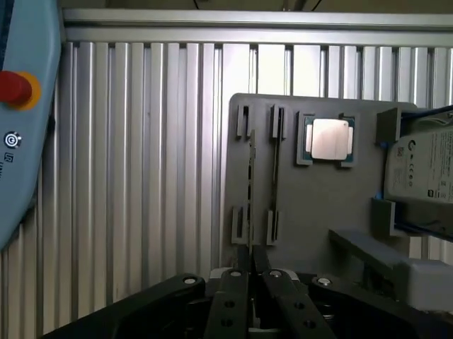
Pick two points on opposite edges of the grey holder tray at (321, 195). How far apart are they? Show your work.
Real size ≈ 17.0 cm
Edge pixels: (226, 181), (380, 190)
Size in pixels = √((380 − 226)² + (190 − 181)²) = 154 px
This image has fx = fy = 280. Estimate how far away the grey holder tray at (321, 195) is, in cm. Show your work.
Distance = focal length × real size ÷ size in pixels = 280 × 17.0 ÷ 154 = 30.9 cm
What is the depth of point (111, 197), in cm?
31.5
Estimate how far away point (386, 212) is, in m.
0.276
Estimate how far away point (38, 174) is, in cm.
31.3
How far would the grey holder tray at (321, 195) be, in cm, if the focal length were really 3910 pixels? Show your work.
Distance = focal length × real size ÷ size in pixels = 3910 × 17.0 ÷ 154 = 431.6 cm
